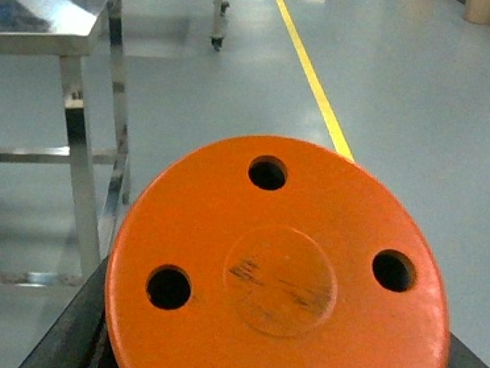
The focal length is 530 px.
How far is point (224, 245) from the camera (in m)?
0.068
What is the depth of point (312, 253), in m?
0.067
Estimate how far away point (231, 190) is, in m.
0.070
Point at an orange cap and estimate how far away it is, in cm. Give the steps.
Position in the image: (277, 305)
Endpoints: (107, 295), (444, 295)
Span in pixels = 444 − 107 = 337 px
Physical span ≈ 4.3 cm
Depth = focal length × physical span ÷ span in pixels = 530 × 4.3 ÷ 337 = 6.8 cm
